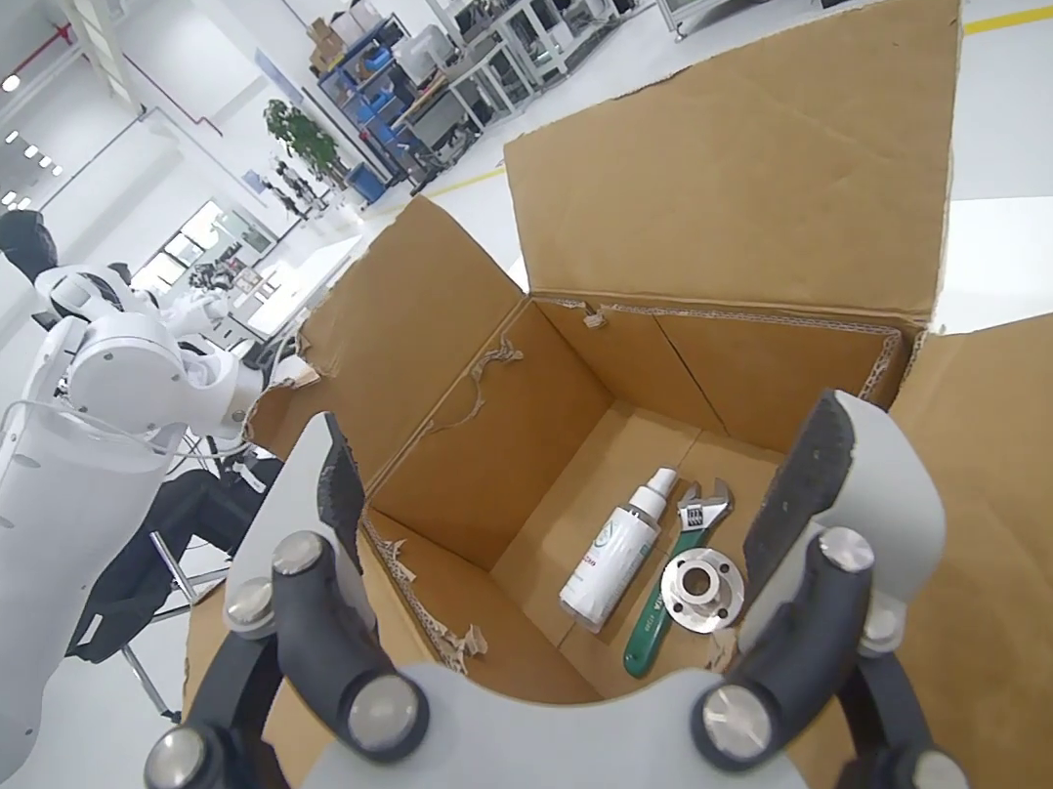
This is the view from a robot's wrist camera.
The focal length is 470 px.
Q: The white spray bottle: how wide? Reply in plain English.
A: Somewhere near 3.9 centimeters.
Q: What's the end-to-end length of the white spray bottle? Reply in plain English.
A: Best guess, 13.3 centimeters.
Q: Distance of the green handle from the lens? Reply in plain English.
A: 31.9 centimeters from the camera.
Q: what is distance of the white spray bottle to the camera
Reply in plain English.
A: Roughly 34.9 centimeters from the viewpoint.
